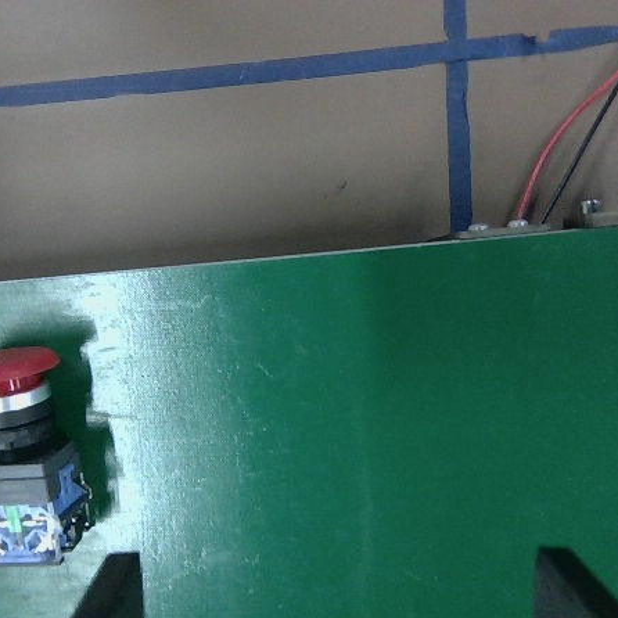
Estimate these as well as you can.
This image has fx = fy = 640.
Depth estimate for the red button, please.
9.4 inches
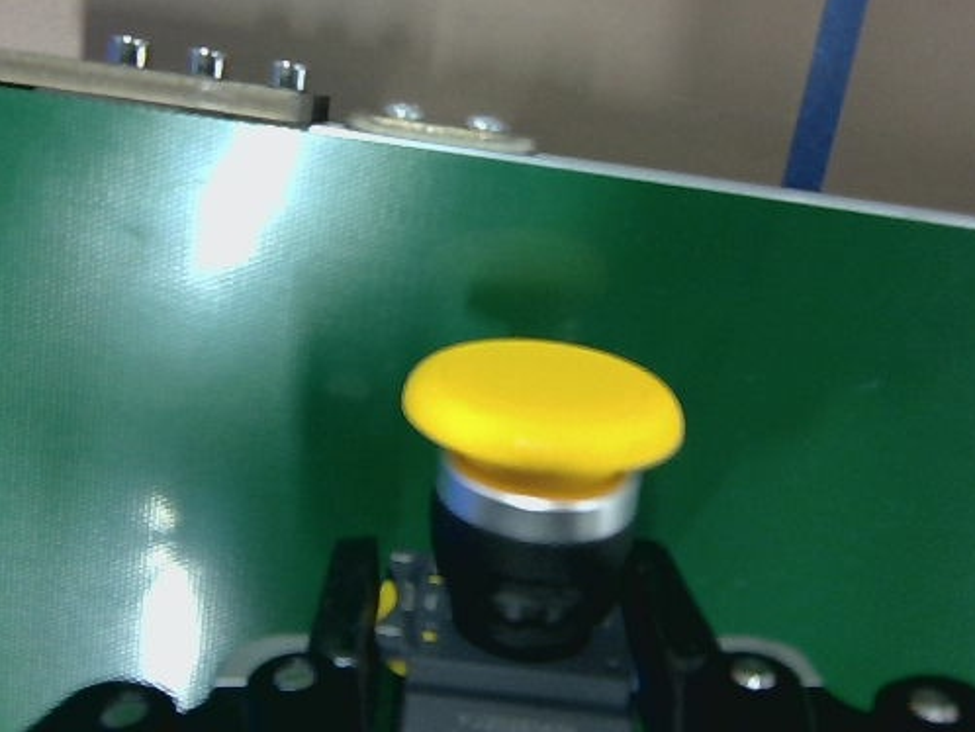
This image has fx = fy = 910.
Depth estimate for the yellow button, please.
5.0 inches
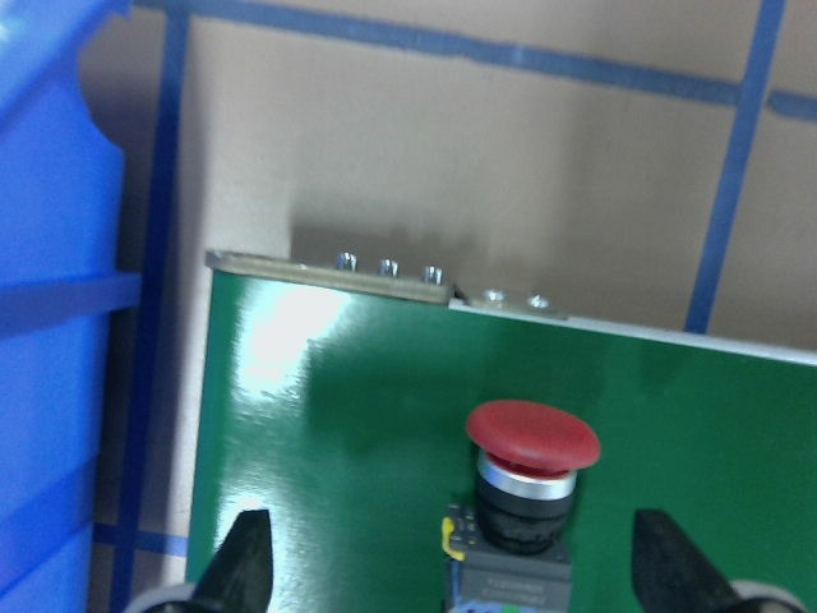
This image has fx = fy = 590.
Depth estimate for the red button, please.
7.2 inches
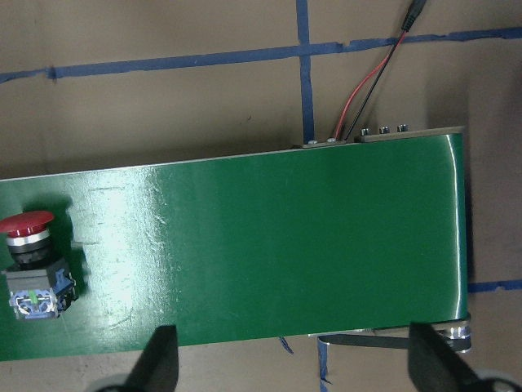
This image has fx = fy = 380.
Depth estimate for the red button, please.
11.0 inches
